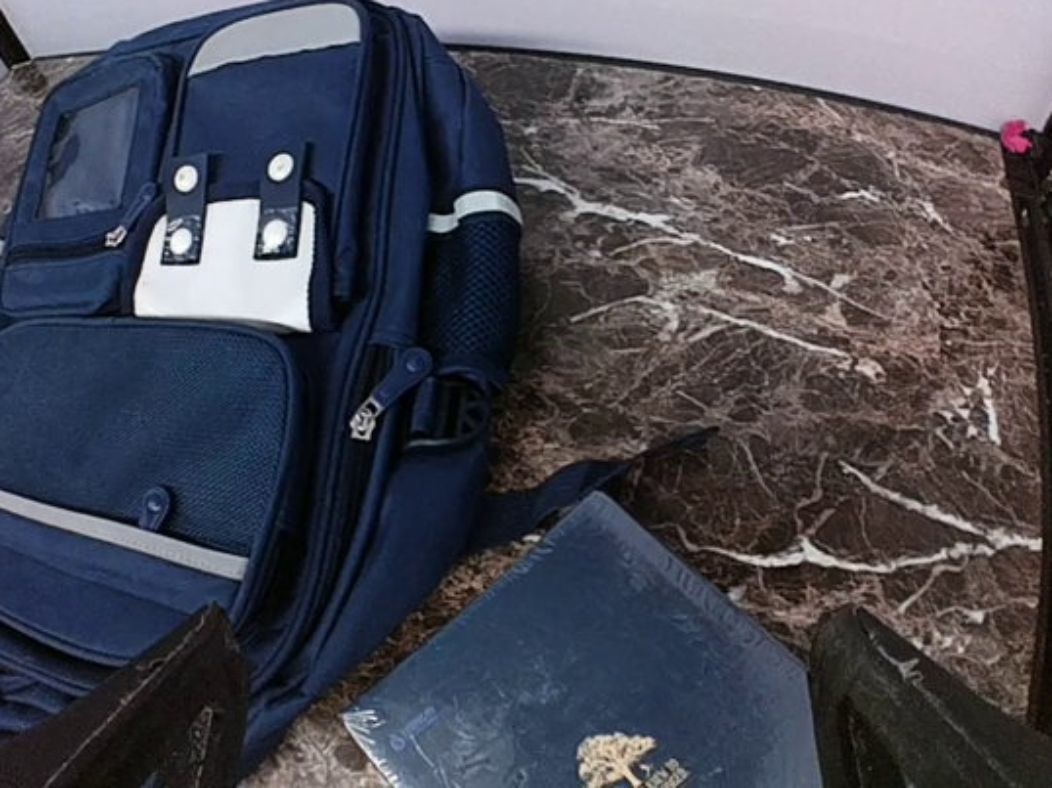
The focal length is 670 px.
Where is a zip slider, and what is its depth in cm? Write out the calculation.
Position in the image: (413, 366)
Edges: (351, 435), (425, 352)
Apparent span = sqrt((425 - 351)^2 + (435 - 352)^2) = 111 px
True span: about 4.6 cm
Distance from the camera = focal length * true span / apparent span = 670 * 4.6 / 111 = 27.8 cm
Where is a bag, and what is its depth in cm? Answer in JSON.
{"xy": [247, 313], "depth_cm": 29.2}
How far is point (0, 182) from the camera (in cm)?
52.0
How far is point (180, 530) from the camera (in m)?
0.24
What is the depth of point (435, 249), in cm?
30.4
